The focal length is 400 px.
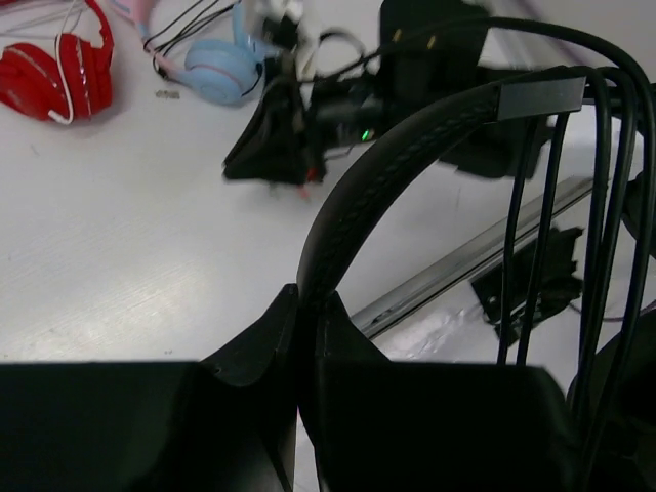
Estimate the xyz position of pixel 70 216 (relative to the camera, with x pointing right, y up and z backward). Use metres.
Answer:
(-0.314, 0.040, -0.485)

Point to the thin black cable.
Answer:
(543, 215)

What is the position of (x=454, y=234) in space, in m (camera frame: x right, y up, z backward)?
(0.197, 0.024, -0.626)

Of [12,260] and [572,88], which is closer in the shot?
[572,88]

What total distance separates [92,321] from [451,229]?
20.07 inches

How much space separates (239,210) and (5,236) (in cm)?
27.1

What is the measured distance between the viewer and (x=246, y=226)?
0.542m

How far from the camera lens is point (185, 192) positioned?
526 millimetres

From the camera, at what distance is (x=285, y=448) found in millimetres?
81

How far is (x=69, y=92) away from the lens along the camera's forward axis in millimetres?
441

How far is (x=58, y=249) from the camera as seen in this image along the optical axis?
0.478 m

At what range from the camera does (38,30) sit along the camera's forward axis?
50.2 centimetres

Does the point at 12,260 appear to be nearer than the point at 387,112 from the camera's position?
No

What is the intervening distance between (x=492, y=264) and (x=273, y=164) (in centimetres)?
41.1

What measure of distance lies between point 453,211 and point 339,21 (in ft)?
1.135

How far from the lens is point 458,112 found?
10.6cm

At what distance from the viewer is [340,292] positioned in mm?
564
